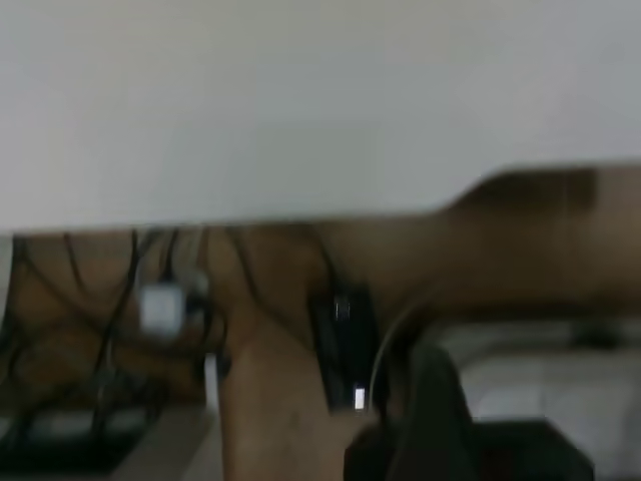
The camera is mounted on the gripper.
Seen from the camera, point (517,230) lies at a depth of 83.0 cm.
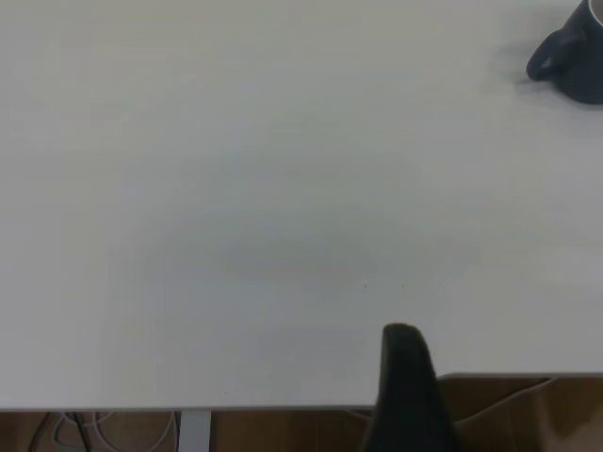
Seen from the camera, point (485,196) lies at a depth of 54.0 cm.
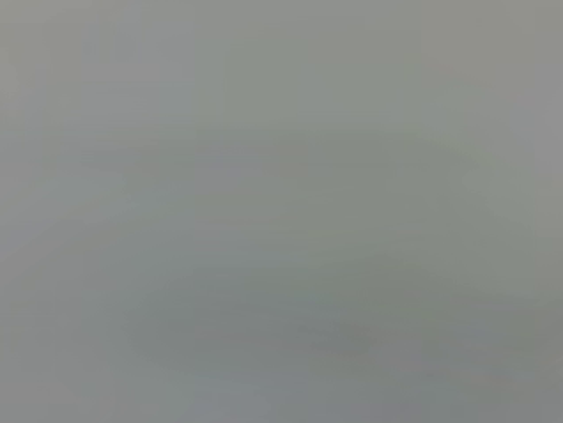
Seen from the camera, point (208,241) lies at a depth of 53.0 cm.
